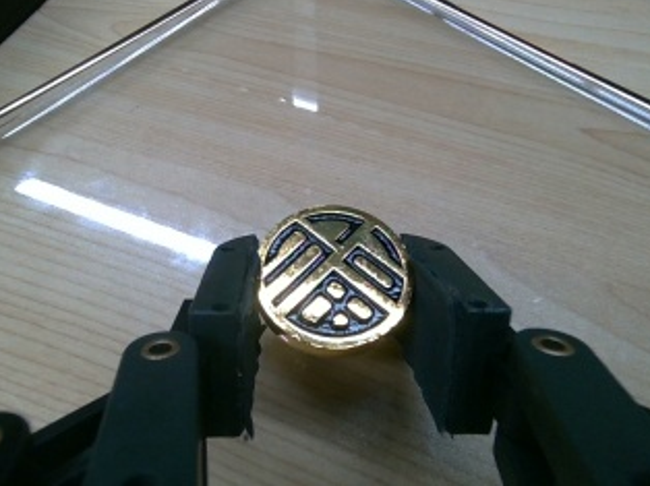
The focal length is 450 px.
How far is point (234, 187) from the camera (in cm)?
14.1
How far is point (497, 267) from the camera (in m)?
0.124
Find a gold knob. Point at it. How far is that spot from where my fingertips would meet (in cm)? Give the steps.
Where the fingertips would meet: at (324, 263), depth ≈ 11.2 cm
Gold knob: at (334, 278), depth ≈ 8.6 cm
Forward = object depth − fingertip depth = 8.6 − 11.2 = -2.6 cm
Right of the fingertips ≈ 0.0 cm
Down from the fingertips ≈ 0.1 cm
Straight-line distance = √(forward² + right² + down²) = √((-2.6)² + 0.0² + 0.1²) = 2.6 cm
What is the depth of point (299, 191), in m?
0.139
